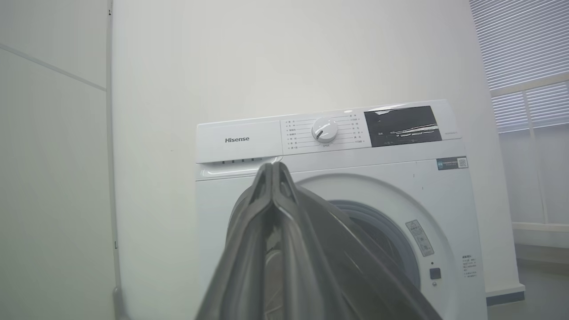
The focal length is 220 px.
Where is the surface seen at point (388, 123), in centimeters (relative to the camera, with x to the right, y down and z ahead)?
(24.1, -6.8, 49.2)

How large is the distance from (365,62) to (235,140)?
0.912 meters

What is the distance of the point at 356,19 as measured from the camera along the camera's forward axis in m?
1.119

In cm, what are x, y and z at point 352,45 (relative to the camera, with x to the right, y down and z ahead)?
(35.9, -55.7, 110.7)

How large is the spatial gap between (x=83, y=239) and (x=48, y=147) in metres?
0.412

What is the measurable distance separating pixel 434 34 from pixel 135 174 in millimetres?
1701

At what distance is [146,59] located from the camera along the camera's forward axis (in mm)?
1152

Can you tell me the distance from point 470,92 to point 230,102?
1220 millimetres

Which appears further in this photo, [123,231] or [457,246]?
[123,231]

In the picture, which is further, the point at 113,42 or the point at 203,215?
the point at 113,42

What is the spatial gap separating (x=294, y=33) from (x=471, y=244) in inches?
44.01

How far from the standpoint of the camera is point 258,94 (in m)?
1.104

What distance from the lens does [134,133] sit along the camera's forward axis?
1.116 meters

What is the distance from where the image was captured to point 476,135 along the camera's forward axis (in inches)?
40.84

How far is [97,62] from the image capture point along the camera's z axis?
1.053 meters

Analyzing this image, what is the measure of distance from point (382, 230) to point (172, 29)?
53.43 inches

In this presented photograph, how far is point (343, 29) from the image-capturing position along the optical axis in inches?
43.94

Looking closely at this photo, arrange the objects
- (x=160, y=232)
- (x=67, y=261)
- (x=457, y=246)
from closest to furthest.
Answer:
(x=457, y=246) → (x=67, y=261) → (x=160, y=232)

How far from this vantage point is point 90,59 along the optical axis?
3.311 feet

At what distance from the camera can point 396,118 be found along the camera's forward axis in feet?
1.624

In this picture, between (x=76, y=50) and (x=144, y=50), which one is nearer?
(x=76, y=50)

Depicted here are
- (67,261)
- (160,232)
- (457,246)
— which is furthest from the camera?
(160,232)

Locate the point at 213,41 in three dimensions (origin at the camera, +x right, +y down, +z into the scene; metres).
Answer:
(-0.363, -0.593, 1.140)
